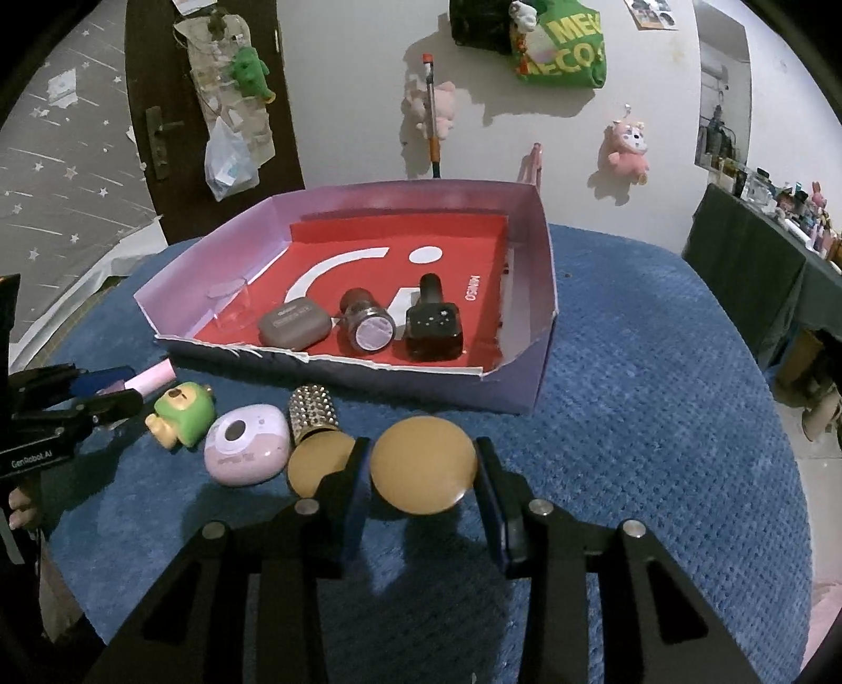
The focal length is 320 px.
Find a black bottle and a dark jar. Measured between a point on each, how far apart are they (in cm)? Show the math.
Black bottle: pixel (434, 321), depth: about 19.4 cm
Dark jar: pixel (366, 327), depth: about 19.6 cm
Gap across the image: about 4.2 cm
Depth gap = 19.6 - 19.4 = 0.2 cm
Straight-line distance = sqrt(gap across the image^2 + depth gap^2) = sqrt(4.2^2 + 0.2^2) = 4.2 cm
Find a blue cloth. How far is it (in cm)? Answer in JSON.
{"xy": [658, 421], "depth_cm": 15.1}
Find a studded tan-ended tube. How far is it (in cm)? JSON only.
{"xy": [314, 421], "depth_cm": 14.6}
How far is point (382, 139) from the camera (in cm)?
110.7
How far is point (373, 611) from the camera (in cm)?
10.3
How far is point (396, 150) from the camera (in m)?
1.136
